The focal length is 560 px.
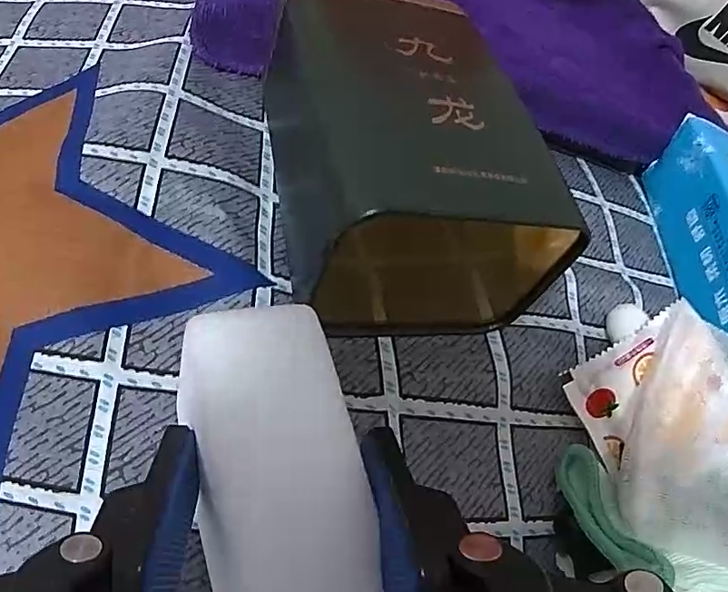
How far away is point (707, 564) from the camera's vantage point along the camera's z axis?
0.420 ft

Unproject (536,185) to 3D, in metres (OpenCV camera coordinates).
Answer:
(0.050, -0.031, 0.152)

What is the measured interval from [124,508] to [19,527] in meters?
0.058

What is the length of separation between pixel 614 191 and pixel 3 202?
0.944 ft

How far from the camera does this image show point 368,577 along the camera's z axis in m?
0.099

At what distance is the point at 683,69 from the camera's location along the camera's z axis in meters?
0.366

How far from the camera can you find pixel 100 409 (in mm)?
138

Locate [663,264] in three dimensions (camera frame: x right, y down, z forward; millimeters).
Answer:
(160, -16, 265)

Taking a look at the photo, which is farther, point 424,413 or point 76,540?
point 424,413

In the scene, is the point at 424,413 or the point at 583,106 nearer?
the point at 424,413

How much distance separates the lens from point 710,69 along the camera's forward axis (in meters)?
0.440

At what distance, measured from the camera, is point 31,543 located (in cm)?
11.3

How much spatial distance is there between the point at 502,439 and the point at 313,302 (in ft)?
0.258

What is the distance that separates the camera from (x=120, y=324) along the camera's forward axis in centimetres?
15.2

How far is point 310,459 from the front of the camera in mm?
100

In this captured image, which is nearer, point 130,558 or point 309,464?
point 130,558

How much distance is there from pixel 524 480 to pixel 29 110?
0.226 m
